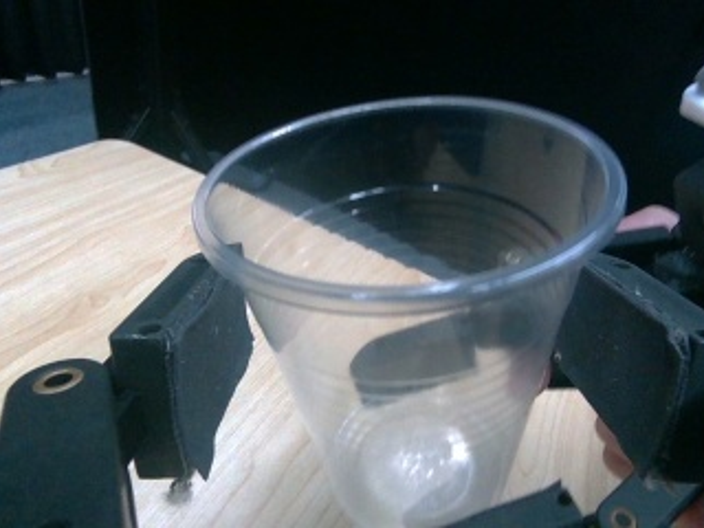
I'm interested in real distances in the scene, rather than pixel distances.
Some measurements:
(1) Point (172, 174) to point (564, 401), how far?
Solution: 39.4cm
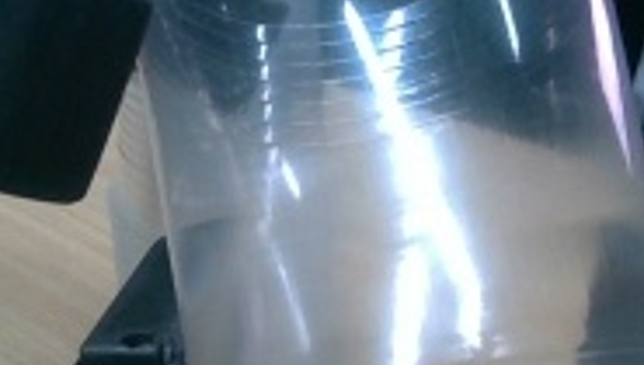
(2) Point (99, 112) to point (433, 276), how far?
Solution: 3.7cm
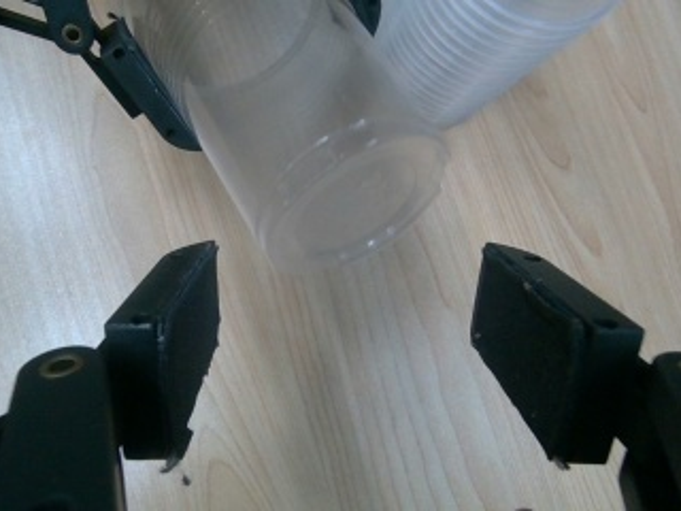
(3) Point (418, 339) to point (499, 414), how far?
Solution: 5.7cm
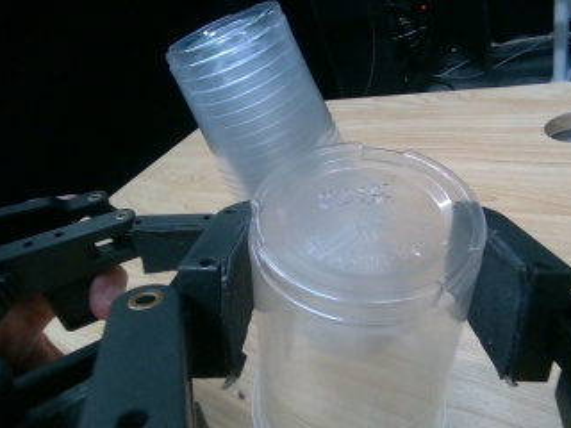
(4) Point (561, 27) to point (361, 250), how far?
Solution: 169.4cm
